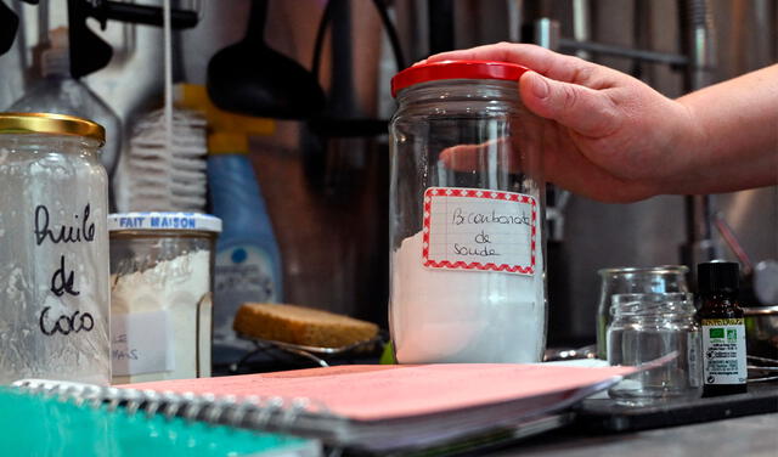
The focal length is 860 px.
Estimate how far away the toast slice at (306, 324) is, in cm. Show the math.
Endpoints: (234, 316), (377, 335)
True size ≈ 15.9 cm
Apparent size = √((377 - 234)² + (335 - 316)²) = 144 px
Distance = focal length · true size / apparent size = 860 · 15.9 / 144 = 95.0 cm
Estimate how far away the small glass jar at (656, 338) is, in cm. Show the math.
Endpoints: (654, 292), (654, 399)
True size ≈ 7.3 cm
Apparent size = 399 - 292 = 107 px
Distance = focal length · true size / apparent size = 860 · 7.3 / 107 = 58.7 cm
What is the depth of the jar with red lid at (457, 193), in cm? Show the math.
Endpoints: (468, 60), (467, 363)
True size ≈ 21.7 cm
Apparent size = √((468 - 467)² + (363 - 60)²) = 303 px
Distance = focal length · true size / apparent size = 860 · 21.7 / 303 = 61.6 cm
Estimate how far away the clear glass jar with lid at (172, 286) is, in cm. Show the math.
Endpoints: (165, 212), (165, 379)
True size ≈ 14.1 cm
Apparent size = 379 - 212 = 167 px
Distance = focal length · true size / apparent size = 860 · 14.1 / 167 = 72.6 cm
